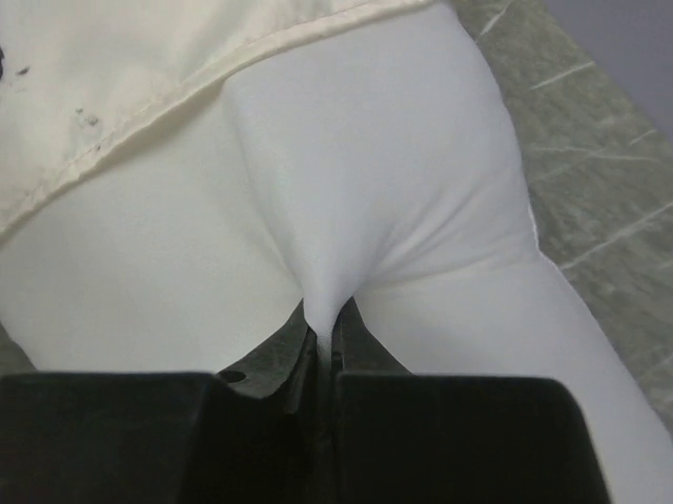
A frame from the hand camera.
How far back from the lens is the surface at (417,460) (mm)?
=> 30 millimeters.
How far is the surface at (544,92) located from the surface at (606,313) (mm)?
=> 198 millimeters.
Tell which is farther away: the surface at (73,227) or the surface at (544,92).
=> The surface at (544,92).
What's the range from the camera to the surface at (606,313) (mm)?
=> 349 millimeters.
